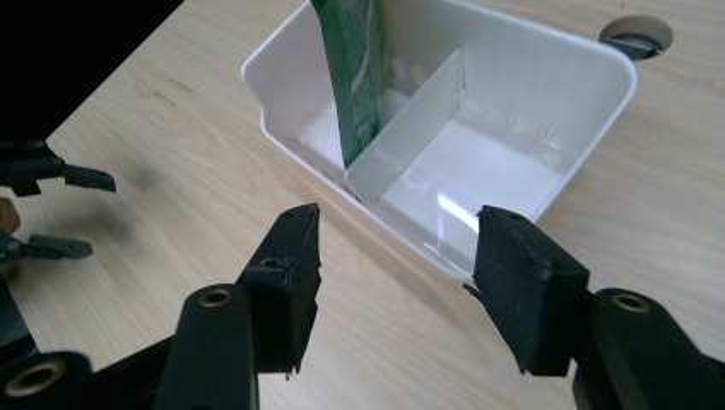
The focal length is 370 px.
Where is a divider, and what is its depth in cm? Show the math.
Pixel: (411, 140)
Opposite edges: (355, 193), (464, 68)
Apparent span = √((464 - 355)² + (193 - 68)²) = 166 px
Physical span ≈ 13.2 cm
Distance = focal length × physical span / apparent span = 370 × 13.2 / 166 = 29.4 cm
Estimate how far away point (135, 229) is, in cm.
37.5
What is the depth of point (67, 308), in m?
0.36
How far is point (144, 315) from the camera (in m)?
0.33
